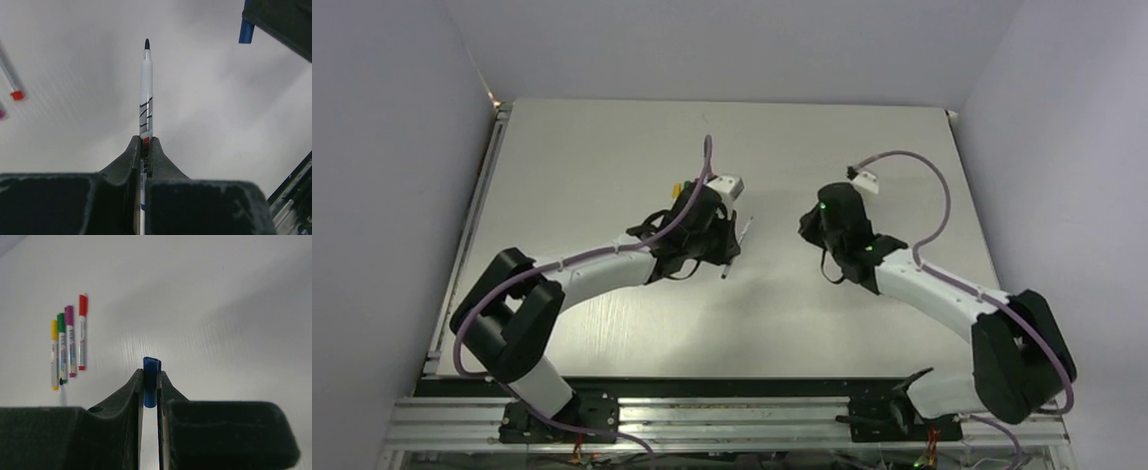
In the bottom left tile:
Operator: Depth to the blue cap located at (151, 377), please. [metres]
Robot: 0.15 metres.
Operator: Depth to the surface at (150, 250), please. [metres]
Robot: 0.31 metres.
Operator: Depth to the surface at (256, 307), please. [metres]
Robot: 0.23 metres.
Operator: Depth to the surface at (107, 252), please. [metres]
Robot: 0.35 metres.
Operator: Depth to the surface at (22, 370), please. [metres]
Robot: 0.43 metres.
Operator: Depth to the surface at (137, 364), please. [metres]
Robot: 0.30 metres.
